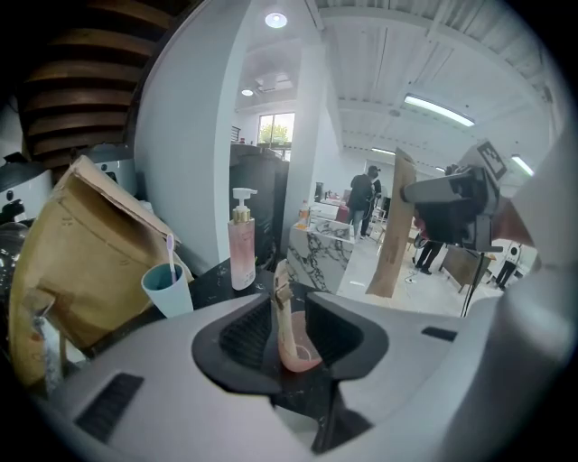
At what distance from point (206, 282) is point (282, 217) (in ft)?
3.903

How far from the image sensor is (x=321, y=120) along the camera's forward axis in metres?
1.035

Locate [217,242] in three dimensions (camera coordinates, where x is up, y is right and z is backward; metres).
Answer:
(-0.074, -0.371, -0.664)

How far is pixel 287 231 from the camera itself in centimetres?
147.2

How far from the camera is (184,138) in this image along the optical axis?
1.799 feet

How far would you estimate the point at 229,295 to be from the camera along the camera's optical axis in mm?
315

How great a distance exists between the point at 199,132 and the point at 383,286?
2.803ft

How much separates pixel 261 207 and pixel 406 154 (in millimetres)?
971

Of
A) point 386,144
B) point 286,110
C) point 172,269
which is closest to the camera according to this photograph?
point 172,269

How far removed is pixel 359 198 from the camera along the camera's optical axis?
2.625 metres

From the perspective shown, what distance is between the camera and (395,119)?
82.17 inches

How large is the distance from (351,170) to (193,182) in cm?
488.8

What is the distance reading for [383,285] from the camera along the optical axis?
167 millimetres

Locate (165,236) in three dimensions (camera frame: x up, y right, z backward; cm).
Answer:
(-1.7, -24.7, -22.0)

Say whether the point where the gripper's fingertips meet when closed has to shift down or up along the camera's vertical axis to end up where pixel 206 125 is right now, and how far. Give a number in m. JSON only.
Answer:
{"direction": "up", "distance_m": 0.521}

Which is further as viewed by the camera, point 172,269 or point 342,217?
point 342,217

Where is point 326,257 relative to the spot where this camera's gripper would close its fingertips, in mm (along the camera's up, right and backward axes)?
(-158, 268, -831)

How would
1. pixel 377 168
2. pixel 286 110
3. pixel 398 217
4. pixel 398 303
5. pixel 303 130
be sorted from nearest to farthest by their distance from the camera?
1. pixel 398 217
2. pixel 303 130
3. pixel 398 303
4. pixel 377 168
5. pixel 286 110

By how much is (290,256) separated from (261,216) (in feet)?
1.305

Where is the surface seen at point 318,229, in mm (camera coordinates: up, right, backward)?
(-14, 308, -1357)

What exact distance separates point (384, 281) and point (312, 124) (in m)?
1.352

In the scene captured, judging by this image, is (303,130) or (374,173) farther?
(374,173)

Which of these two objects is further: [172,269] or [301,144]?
[301,144]

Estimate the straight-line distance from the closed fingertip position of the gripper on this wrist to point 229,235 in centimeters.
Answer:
24.2

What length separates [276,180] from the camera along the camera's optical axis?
1.253 metres

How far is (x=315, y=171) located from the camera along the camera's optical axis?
1.253 metres

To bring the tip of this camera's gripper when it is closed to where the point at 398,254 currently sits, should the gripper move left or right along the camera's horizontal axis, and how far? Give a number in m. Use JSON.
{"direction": "right", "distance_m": 0.147}
